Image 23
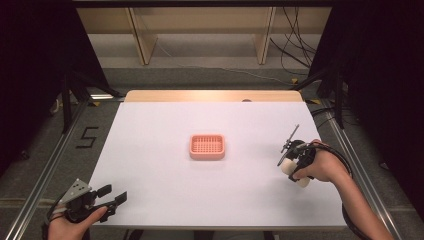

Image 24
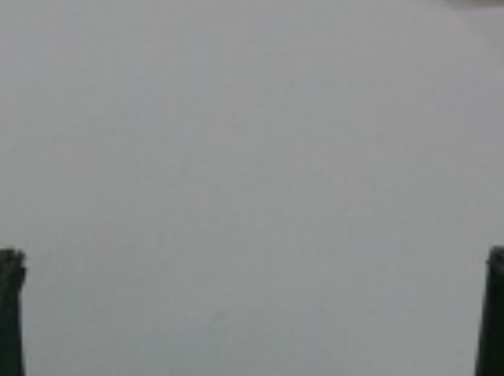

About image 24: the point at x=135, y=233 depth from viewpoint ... 8.6 inches
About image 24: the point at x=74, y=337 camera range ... 7.6 inches
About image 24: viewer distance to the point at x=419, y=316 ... 8.9 inches
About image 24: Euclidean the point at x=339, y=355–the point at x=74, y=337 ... 2.8 inches
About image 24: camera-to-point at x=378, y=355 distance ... 8.4 inches
